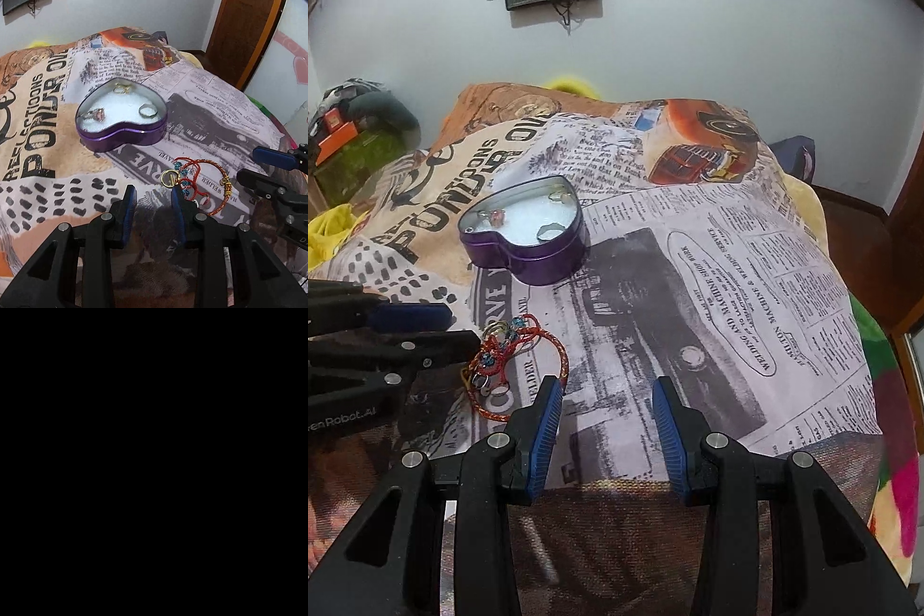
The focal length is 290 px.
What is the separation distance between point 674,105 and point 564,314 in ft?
2.196

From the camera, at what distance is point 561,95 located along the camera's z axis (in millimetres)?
600

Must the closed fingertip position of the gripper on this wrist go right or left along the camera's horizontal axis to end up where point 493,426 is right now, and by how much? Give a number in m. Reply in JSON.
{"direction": "left", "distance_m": 0.056}

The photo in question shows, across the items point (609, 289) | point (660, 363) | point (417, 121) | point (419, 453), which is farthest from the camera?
point (417, 121)

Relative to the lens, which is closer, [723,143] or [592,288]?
[592,288]

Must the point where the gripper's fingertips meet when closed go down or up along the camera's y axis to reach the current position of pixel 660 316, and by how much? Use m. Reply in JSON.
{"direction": "up", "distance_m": 0.034}

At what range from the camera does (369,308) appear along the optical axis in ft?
0.395

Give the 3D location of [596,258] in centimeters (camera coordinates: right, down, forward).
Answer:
(-1.4, -3.7, 21.2)

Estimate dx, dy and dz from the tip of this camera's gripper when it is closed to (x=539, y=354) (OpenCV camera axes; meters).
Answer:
(-0.038, -0.013, 0.027)

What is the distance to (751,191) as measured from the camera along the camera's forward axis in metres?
0.280

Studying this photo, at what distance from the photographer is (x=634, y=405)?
0.433 feet

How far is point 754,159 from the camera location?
0.374 meters

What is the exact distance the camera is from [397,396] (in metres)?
0.080

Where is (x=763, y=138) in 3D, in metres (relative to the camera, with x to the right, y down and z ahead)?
(0.771, -0.875, 1.190)

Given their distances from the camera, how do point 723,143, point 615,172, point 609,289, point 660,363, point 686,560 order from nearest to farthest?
point 686,560 < point 660,363 < point 609,289 < point 615,172 < point 723,143

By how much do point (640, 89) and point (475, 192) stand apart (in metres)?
1.245

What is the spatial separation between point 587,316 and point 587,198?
140 mm

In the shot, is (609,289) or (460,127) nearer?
(609,289)

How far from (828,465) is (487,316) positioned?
0.220 metres

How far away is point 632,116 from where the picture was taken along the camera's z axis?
59.8cm

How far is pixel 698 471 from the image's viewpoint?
0.069m

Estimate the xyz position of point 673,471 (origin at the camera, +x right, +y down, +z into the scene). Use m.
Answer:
(0.018, 0.048, 0.077)

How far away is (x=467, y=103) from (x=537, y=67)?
79.7 centimetres

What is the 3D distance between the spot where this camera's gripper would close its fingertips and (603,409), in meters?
0.009

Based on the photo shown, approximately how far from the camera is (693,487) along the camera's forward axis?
64 mm

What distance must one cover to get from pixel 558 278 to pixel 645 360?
0.088m

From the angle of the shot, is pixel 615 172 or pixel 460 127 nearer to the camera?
pixel 615 172
